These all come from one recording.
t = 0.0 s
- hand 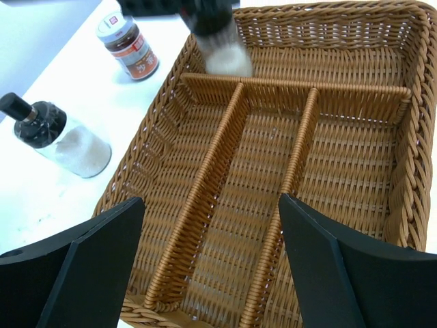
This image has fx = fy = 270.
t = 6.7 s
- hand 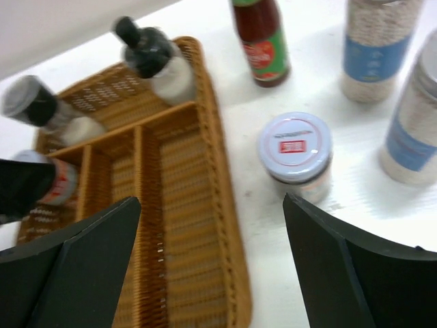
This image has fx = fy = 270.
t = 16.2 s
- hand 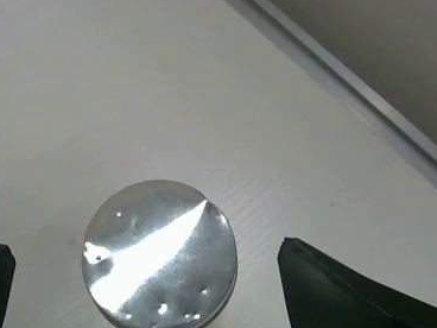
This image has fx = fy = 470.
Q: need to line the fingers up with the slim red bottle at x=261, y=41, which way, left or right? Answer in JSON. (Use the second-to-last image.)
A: {"result": "right"}
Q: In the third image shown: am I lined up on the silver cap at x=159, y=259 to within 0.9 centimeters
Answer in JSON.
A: {"result": false}
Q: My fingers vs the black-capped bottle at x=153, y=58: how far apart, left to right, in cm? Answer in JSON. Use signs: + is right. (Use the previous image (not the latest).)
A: {"right_cm": -6.9}
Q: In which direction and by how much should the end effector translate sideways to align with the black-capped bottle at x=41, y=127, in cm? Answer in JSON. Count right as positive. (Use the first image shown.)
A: {"right_cm": -20.5}
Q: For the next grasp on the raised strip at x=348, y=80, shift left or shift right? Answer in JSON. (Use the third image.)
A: {"result": "right"}
